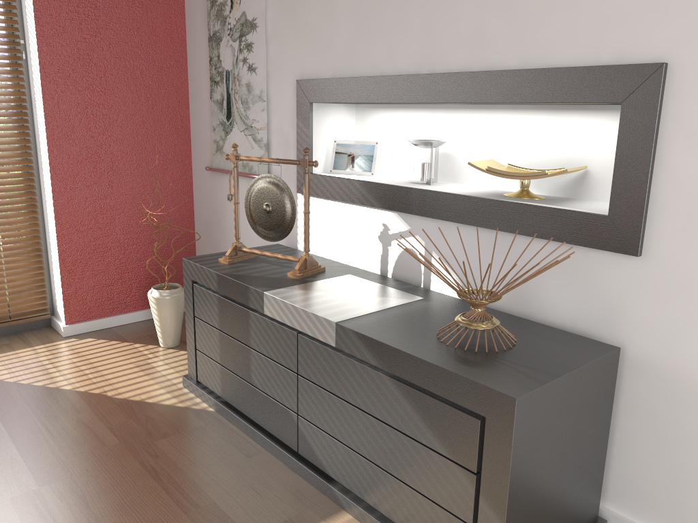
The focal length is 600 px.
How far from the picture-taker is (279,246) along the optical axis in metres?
2.88

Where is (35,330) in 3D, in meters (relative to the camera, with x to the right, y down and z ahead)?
(-1.78, 0.39, 3.42)

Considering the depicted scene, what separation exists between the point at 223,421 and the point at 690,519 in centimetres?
166

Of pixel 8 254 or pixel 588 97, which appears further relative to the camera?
pixel 8 254

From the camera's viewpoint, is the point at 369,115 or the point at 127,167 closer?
the point at 369,115

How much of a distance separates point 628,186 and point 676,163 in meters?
0.13

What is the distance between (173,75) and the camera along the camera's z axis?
346cm

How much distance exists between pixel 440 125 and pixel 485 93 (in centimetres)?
51

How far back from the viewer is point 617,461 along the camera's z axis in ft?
5.96

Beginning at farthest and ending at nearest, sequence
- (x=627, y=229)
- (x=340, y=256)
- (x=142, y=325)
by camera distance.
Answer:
1. (x=142, y=325)
2. (x=340, y=256)
3. (x=627, y=229)

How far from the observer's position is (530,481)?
1.50 m

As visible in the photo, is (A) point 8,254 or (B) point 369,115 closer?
(B) point 369,115

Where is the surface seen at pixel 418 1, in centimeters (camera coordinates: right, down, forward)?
(25, -92, 214)

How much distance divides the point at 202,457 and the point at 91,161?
6.07 feet

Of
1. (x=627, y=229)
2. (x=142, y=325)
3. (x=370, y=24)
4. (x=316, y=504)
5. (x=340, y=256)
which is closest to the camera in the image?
(x=627, y=229)

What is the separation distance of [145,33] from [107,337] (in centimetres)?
169

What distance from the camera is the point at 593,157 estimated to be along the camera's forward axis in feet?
6.55

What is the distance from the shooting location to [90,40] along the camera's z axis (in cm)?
314

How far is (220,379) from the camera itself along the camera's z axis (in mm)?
2510

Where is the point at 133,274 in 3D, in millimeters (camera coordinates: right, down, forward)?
(-1259, 78, 3540)

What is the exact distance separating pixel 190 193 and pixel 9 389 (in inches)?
58.8

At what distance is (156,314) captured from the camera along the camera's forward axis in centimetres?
314

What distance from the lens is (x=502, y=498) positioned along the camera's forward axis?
1449 millimetres
